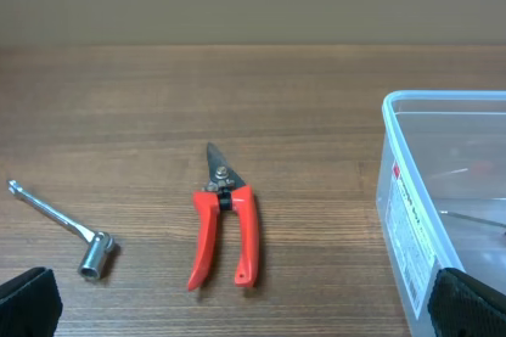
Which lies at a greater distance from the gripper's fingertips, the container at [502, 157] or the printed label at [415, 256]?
The container.
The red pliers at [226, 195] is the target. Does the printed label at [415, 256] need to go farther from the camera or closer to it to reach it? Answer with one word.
Farther.
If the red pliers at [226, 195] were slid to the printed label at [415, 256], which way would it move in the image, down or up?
Down.
